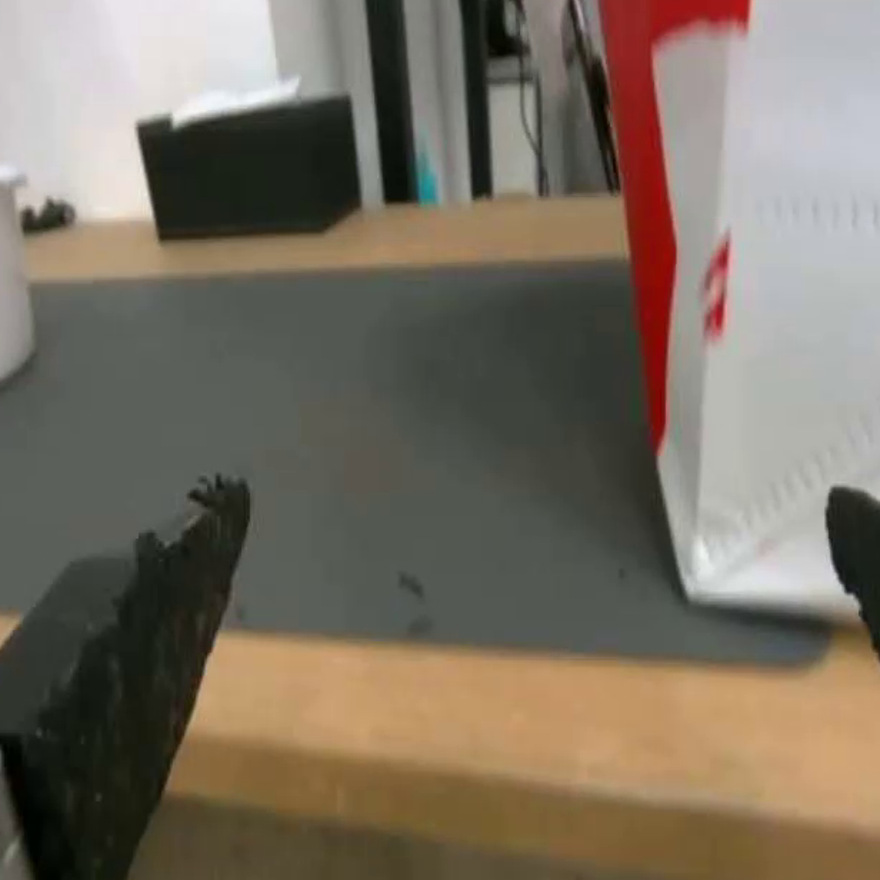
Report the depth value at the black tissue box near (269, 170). 28.4 in.
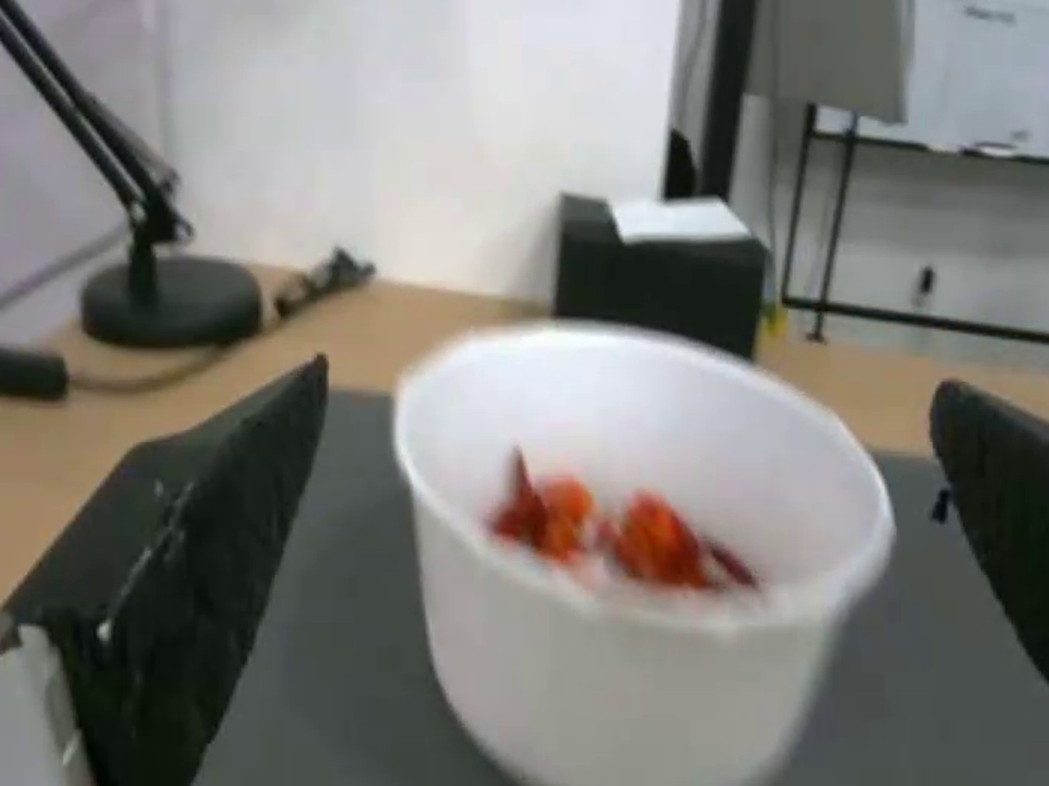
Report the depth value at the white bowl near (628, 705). 11.1 in.
